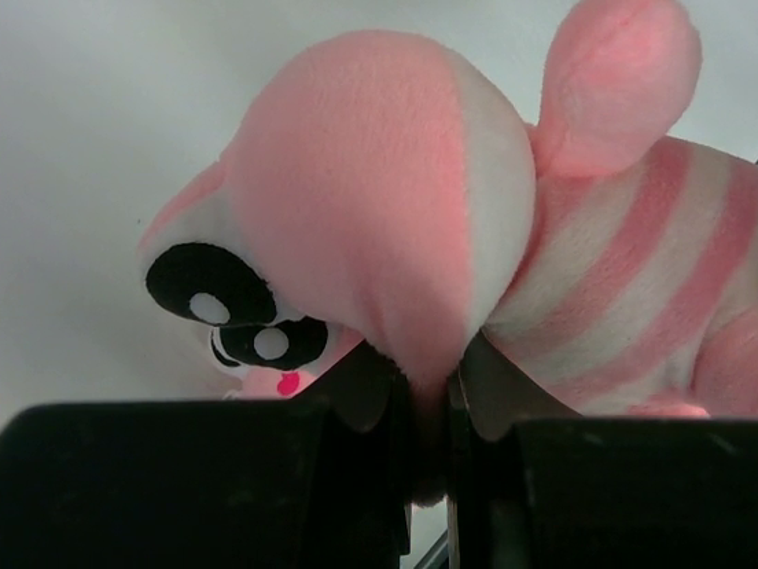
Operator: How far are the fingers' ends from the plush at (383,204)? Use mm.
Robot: Roughly 66 millimeters.
